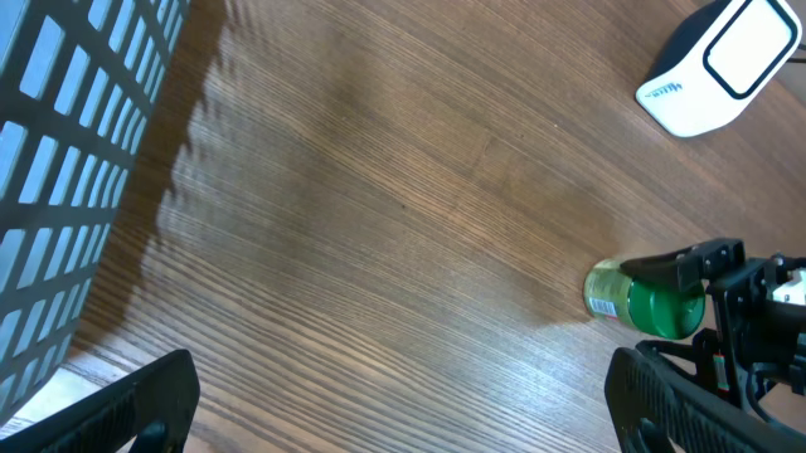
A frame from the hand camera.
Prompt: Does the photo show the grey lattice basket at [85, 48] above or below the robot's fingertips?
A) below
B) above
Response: B

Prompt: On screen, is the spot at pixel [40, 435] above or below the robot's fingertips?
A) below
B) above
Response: A

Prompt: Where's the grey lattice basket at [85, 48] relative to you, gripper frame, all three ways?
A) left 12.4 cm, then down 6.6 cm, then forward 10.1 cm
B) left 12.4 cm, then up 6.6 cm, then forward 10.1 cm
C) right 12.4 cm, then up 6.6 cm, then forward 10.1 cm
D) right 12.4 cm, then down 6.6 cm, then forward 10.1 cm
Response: B

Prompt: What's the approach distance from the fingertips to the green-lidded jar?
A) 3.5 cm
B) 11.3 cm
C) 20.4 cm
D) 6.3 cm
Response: C

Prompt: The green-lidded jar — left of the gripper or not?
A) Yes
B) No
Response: B

